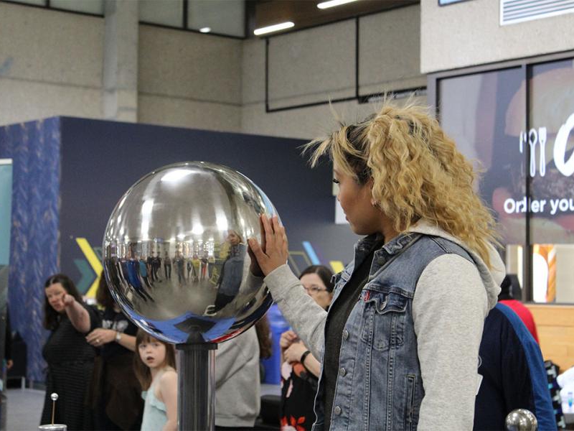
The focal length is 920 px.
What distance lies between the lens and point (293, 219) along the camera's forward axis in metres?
12.8

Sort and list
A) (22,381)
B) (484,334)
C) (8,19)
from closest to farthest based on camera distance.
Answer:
(484,334)
(22,381)
(8,19)

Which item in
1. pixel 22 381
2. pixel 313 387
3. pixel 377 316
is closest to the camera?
pixel 377 316

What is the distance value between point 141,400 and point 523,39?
3869mm

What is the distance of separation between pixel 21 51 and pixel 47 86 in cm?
64

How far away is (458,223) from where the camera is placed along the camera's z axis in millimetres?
1493

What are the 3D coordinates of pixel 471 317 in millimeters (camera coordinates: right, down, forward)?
(278, 155, 1390)

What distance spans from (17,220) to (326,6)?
16.0 feet

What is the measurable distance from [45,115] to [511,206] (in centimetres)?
872

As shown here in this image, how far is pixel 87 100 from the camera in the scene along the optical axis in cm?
1407

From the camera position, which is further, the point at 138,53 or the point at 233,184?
the point at 138,53

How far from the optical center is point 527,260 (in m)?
6.86

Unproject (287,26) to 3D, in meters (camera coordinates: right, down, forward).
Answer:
(0.01, -2.82, 13.73)

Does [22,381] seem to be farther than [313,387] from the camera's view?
Yes

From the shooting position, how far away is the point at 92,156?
1075cm

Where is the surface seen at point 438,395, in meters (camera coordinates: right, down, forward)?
(0.23, 0.27, 1.37)

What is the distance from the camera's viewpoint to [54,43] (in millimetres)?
13791

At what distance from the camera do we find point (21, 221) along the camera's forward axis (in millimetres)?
10856

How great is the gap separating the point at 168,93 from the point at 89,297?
5610 mm

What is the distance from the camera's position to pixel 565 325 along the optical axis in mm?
6474

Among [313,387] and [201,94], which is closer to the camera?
[313,387]

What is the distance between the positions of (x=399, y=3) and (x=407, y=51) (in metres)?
0.76

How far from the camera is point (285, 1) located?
1507cm
